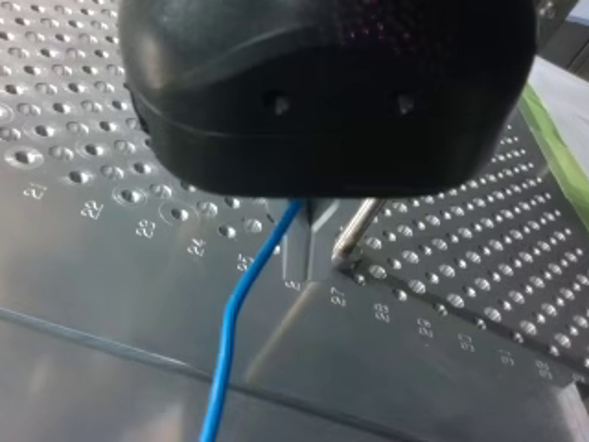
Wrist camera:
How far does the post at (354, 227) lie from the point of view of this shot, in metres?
0.230 m
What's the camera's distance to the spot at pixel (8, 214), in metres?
0.181 m
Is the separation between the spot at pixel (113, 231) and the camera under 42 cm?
yes
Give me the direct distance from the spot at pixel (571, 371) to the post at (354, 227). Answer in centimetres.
12.1 cm
